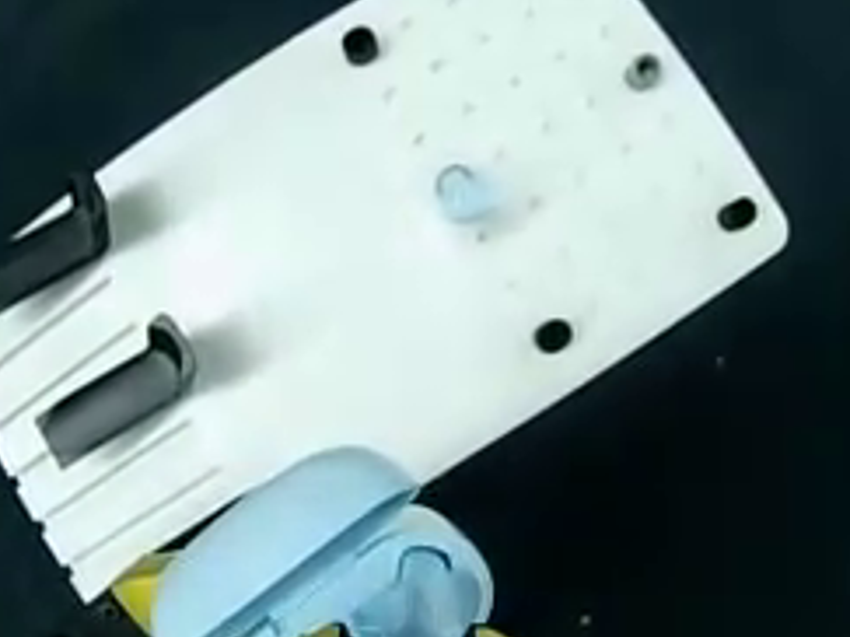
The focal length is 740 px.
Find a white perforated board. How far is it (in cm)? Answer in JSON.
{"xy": [344, 313], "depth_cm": 24.9}
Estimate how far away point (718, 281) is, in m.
0.24
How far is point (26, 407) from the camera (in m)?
0.26
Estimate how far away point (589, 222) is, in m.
0.24
